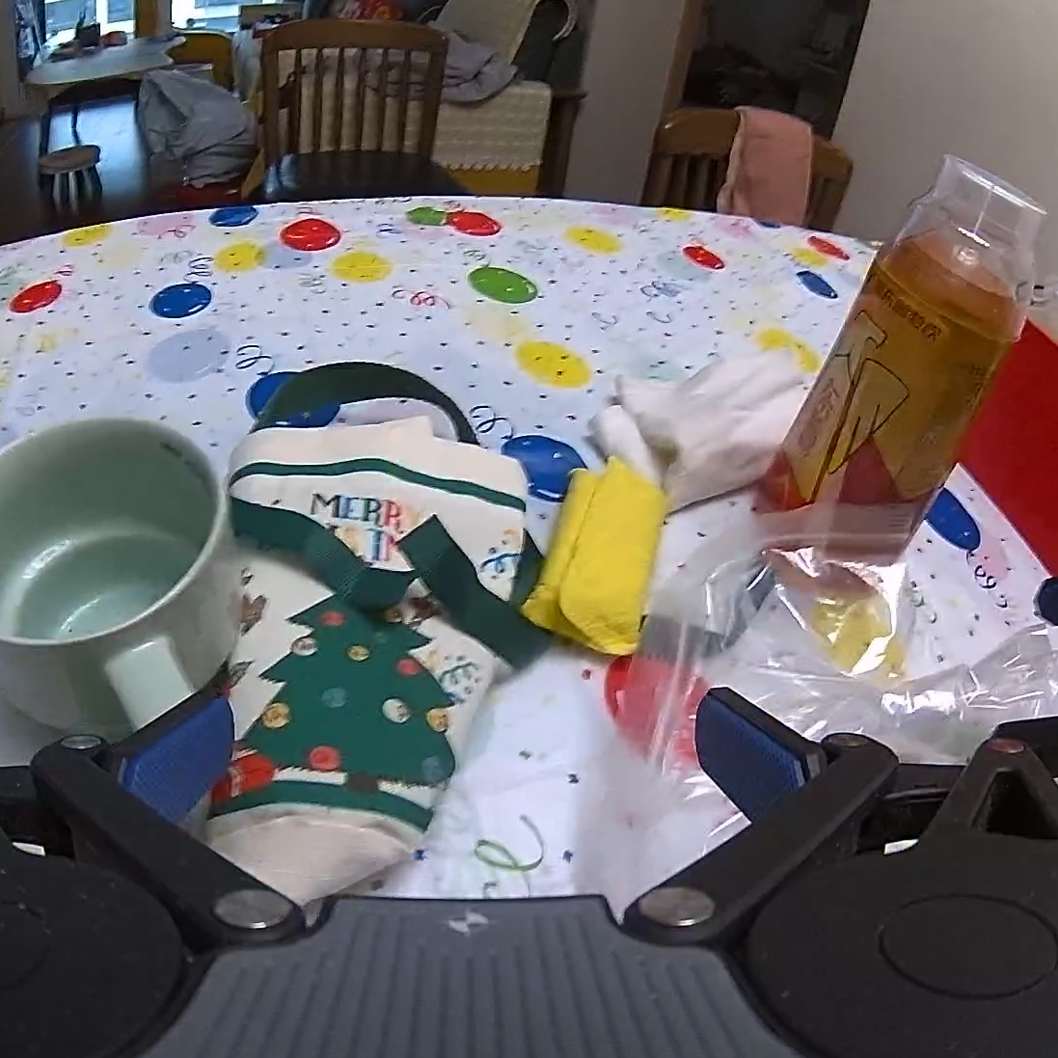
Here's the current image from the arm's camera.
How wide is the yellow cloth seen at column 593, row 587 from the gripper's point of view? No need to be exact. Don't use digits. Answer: four centimetres
